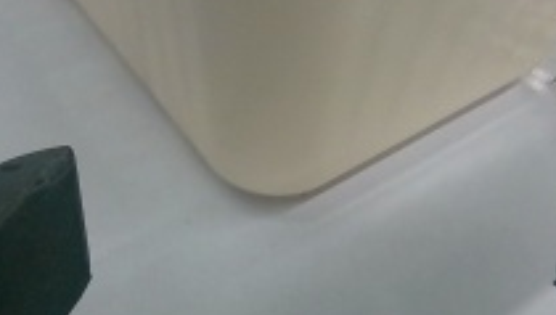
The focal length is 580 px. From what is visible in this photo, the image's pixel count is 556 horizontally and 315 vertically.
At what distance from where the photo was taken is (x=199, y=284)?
0.450ft

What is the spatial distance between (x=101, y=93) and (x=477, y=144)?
0.387 feet

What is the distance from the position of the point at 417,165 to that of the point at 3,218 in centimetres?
12.1

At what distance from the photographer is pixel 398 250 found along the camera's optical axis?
147 mm

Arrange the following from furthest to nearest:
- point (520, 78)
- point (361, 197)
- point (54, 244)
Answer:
point (520, 78), point (361, 197), point (54, 244)

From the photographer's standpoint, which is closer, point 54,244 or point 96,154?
point 54,244

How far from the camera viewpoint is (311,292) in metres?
0.137

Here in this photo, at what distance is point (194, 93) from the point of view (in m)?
0.139

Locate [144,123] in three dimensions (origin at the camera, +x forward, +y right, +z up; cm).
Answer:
(17.6, -4.0, 1.0)

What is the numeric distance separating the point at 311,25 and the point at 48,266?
6.1cm

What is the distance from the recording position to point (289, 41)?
0.362ft

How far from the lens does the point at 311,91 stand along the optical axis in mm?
122

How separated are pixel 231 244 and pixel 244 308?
0.062ft

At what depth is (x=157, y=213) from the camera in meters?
0.152

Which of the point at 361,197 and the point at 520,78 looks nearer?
the point at 361,197

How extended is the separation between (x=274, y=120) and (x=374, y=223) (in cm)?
4.4

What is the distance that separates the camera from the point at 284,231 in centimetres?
14.9

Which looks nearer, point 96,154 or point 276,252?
point 276,252

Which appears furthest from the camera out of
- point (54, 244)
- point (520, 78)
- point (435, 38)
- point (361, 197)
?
point (520, 78)

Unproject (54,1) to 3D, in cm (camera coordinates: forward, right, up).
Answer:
(21.7, -8.3, 5.7)

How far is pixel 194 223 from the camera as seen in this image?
0.492ft

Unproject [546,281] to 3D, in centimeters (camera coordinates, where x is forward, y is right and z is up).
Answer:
(14.2, 6.8, -3.2)

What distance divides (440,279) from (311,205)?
0.039 meters
